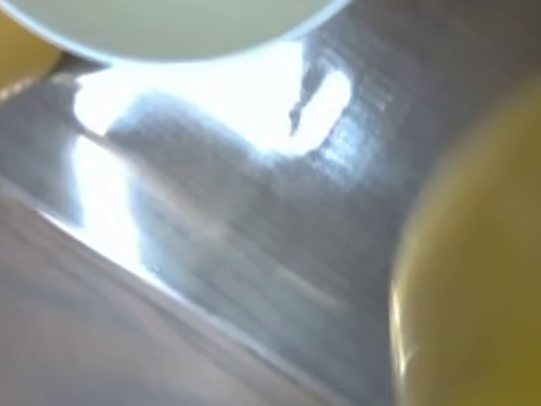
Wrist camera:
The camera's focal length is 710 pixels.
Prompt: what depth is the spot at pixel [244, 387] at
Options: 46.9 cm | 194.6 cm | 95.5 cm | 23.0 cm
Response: 23.0 cm

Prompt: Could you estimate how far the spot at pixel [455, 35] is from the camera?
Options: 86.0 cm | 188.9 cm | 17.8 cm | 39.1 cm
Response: 17.8 cm

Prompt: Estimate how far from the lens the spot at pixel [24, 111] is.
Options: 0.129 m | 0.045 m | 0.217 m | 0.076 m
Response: 0.217 m

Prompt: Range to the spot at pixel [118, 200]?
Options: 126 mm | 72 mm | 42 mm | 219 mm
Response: 219 mm

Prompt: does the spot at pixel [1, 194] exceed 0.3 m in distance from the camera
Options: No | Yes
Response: No

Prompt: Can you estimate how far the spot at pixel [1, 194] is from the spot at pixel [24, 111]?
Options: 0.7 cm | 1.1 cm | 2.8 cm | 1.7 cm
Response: 2.8 cm

